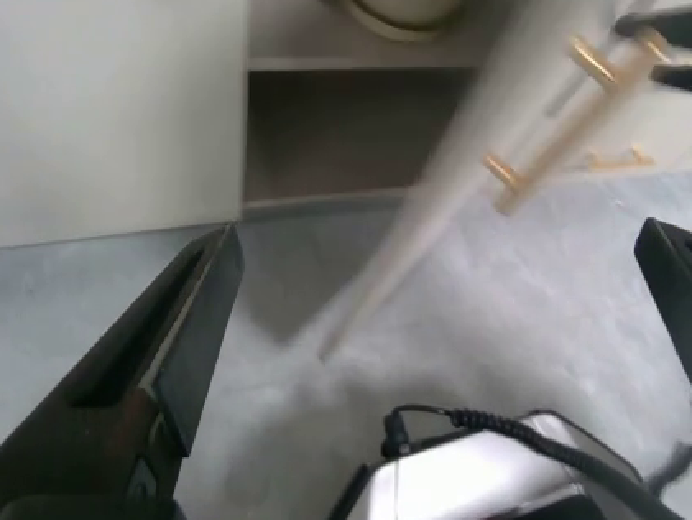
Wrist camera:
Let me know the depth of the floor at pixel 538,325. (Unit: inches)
Estimated at 35.8 in.
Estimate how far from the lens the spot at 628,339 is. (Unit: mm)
I'd say 940 mm.
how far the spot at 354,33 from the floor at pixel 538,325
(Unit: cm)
approx 61.0 cm
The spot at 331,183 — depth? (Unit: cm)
It's 78.2 cm away.
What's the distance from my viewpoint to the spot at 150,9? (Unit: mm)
406 mm.
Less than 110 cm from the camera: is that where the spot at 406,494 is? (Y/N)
Y
